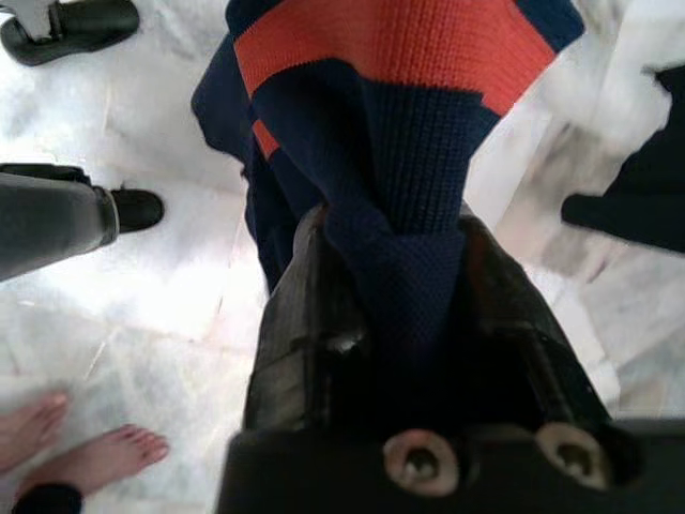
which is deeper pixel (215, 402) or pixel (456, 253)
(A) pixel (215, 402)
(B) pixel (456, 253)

(A) pixel (215, 402)

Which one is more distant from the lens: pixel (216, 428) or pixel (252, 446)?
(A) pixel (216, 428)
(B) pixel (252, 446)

(A) pixel (216, 428)

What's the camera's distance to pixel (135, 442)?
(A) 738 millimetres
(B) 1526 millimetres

(A) 738 millimetres

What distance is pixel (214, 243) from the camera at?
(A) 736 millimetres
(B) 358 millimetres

(A) 736 millimetres

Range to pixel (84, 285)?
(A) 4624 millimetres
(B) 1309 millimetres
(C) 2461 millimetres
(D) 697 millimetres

(D) 697 millimetres

